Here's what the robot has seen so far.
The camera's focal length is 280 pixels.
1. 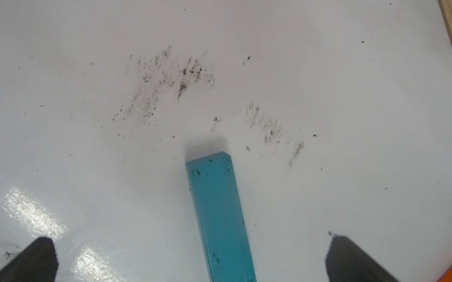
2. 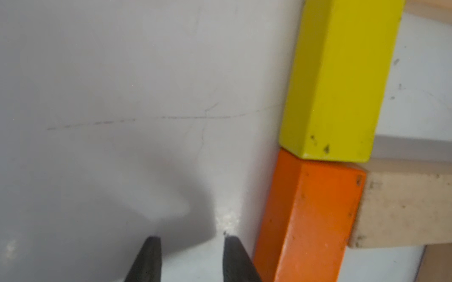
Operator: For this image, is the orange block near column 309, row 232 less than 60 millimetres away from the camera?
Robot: No
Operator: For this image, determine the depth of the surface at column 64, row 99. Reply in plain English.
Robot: That's 75 millimetres.
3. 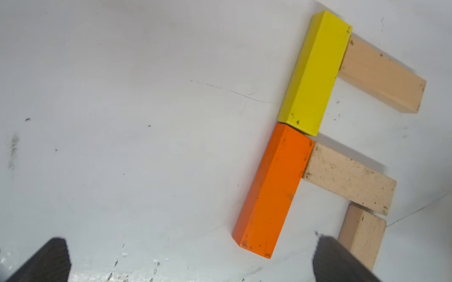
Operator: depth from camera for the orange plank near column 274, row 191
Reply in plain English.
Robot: The orange plank near column 274, row 191 sits about 222 millimetres away.
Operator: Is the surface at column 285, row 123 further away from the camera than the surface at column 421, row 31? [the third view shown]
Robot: No
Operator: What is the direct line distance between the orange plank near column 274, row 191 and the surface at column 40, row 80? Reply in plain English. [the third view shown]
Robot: Estimated: 176 millimetres.
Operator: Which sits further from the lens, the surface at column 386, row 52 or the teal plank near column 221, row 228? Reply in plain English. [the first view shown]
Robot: The surface at column 386, row 52, it's more distant.
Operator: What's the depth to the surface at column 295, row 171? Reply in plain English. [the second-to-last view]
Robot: 100 millimetres, roughly.
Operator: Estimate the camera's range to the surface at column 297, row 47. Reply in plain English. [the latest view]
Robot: 232 millimetres, roughly.
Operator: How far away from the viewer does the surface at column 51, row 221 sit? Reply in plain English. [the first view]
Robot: Looks like 178 millimetres.
